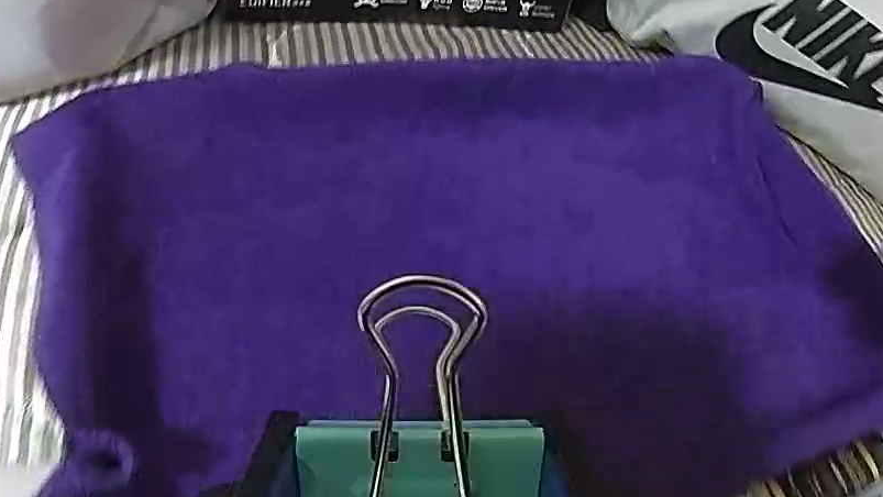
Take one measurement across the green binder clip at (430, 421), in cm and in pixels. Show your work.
Real size ≈ 3.7 cm
Endpoints: (311, 421), (528, 421)
Apparent size = 528 − 311 = 217 px
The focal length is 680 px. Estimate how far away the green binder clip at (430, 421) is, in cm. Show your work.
Distance = focal length × real size ÷ apparent size = 680 × 3.7 ÷ 217 = 11.6 cm
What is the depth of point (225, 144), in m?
0.270
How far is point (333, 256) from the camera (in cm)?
25.6
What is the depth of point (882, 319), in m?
0.256
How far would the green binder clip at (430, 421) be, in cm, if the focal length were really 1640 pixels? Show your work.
Distance = focal length × real size ÷ apparent size = 1640 × 3.7 ÷ 217 = 28.0 cm
